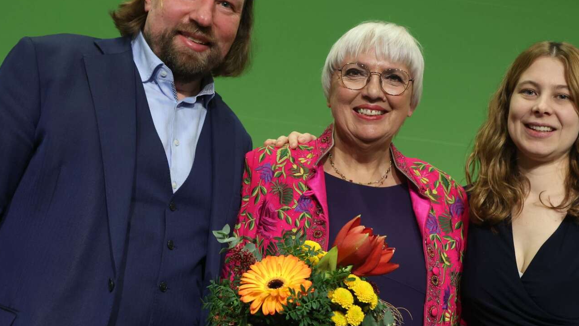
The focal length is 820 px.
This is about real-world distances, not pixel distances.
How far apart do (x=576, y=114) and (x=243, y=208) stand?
86cm

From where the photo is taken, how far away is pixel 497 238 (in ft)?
6.62

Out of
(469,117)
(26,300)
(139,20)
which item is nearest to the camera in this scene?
(26,300)

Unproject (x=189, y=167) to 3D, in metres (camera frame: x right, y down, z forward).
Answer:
(-0.22, 0.01, 1.84)

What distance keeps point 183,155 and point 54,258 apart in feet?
1.21

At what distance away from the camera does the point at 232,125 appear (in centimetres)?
203

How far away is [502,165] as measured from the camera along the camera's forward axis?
83.8 inches

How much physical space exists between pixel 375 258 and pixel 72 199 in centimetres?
62

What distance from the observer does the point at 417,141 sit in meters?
3.32

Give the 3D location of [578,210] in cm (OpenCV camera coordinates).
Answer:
(70, 12, 194)

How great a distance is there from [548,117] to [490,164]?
0.20 meters

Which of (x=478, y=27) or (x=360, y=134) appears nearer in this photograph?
(x=360, y=134)

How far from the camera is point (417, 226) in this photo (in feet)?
6.70

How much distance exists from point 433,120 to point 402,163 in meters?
1.25

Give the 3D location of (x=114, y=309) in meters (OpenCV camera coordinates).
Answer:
(-0.35, 0.30, 1.67)

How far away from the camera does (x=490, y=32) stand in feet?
11.2

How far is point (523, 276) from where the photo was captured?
6.32ft

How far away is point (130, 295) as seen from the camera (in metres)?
1.69

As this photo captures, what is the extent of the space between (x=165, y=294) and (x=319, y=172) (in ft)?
1.69

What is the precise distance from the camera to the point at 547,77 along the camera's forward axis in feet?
6.68

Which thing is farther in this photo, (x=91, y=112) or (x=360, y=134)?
(x=360, y=134)

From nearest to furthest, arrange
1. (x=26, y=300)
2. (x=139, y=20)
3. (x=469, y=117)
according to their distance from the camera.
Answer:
1. (x=26, y=300)
2. (x=139, y=20)
3. (x=469, y=117)

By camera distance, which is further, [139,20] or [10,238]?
[139,20]
